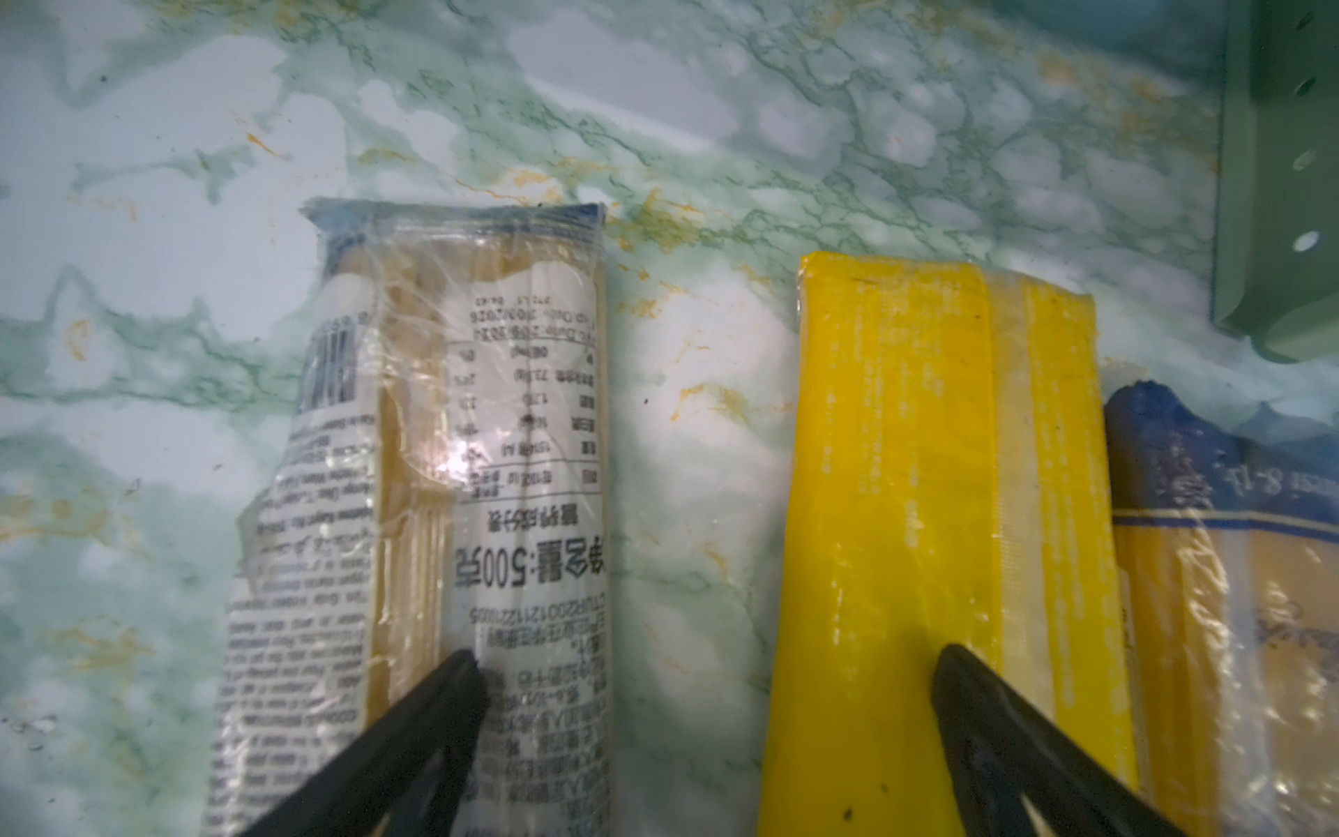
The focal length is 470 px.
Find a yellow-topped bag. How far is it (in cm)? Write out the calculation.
Pixel: (905, 471)
Edges: (785, 544), (1116, 569)
Span in the image = sqrt((1116 - 785)^2 + (569 - 544)^2) = 332 px
Physical span: about 7.4 cm
Distance from the camera = focal length * physical span / span in the image = 470 * 7.4 / 332 = 10.5 cm
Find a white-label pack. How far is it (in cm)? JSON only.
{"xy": [464, 508], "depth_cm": 9.6}
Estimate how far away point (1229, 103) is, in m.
0.175
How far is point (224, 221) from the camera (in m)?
0.143
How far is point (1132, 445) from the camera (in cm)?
11.4
